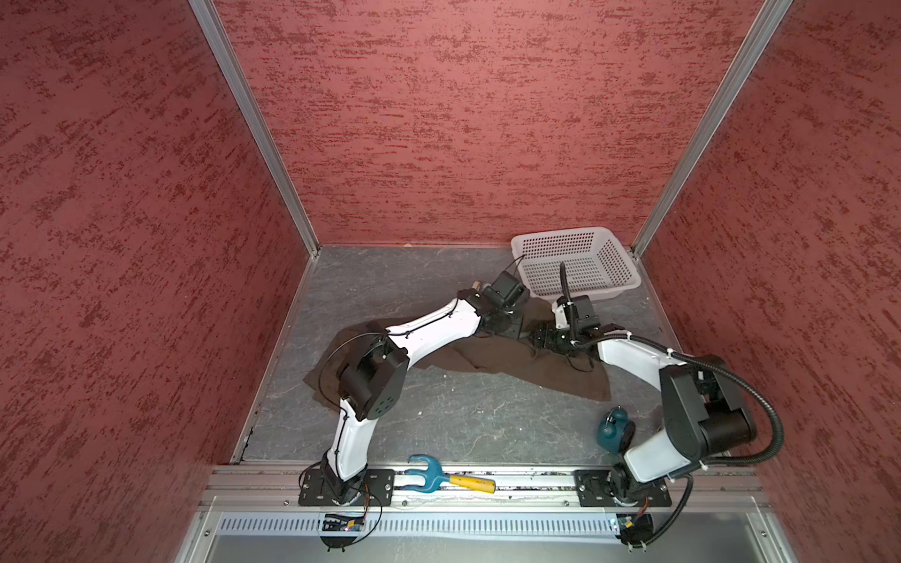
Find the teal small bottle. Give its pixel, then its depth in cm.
(610, 432), 75.9 cm
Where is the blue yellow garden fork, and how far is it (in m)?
(433, 471), 0.765 m
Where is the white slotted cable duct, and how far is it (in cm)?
(495, 525), 71.5 cm
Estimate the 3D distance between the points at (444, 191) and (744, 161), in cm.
78.3
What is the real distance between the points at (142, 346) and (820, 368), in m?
1.237
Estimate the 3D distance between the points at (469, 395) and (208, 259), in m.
0.692
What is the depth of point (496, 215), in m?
1.153
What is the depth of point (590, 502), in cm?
73.7
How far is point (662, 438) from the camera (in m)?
0.554
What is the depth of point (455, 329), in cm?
60.9
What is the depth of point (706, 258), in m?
0.939
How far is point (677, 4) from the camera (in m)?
0.721
